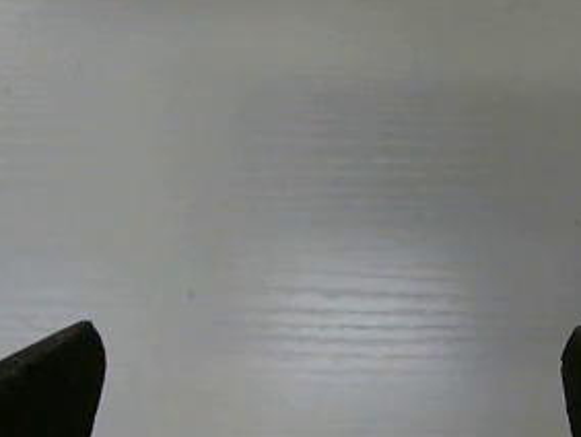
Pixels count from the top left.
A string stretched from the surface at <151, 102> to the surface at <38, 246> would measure 5.7 centimetres.
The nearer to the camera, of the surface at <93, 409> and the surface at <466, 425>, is the surface at <93, 409>.
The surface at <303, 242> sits 26.6 centimetres from the camera.
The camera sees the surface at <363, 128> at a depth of 25.7 centimetres.
